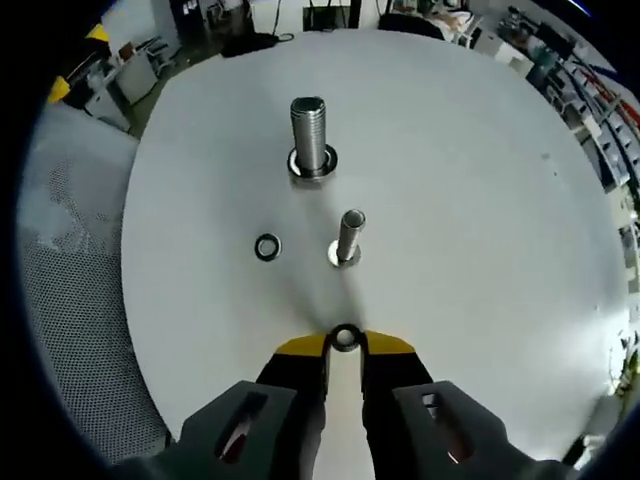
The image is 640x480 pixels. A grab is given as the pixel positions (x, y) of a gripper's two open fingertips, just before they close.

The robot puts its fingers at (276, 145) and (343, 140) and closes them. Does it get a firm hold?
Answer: Yes

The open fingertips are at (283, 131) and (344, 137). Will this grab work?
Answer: Yes

